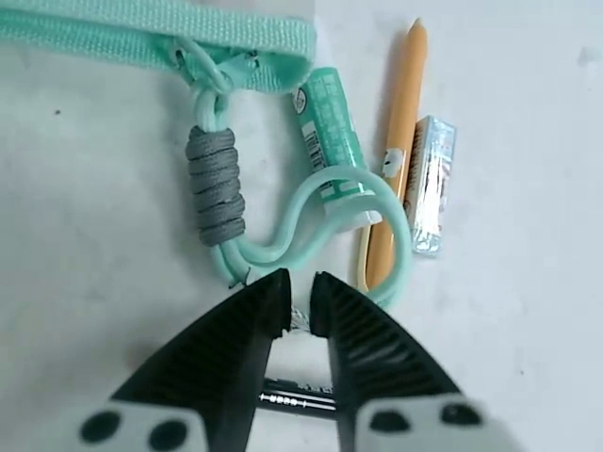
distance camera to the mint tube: 14.9 cm.
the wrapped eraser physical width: 1.6 cm.
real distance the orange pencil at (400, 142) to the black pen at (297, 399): 10.6 cm.
